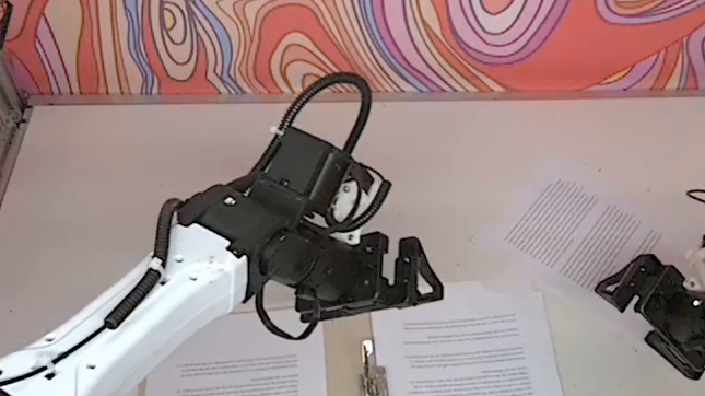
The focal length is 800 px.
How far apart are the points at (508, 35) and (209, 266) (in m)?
0.775
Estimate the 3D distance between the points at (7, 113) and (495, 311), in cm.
80.8
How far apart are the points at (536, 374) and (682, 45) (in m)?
0.590
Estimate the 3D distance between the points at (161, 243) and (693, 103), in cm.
97.8
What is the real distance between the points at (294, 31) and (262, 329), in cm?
62.1
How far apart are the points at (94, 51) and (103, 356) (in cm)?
82.0
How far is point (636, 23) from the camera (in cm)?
117.6
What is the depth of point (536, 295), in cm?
100.9
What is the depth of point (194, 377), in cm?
94.0
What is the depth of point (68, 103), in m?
1.262
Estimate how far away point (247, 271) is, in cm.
58.0
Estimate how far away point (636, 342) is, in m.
0.973
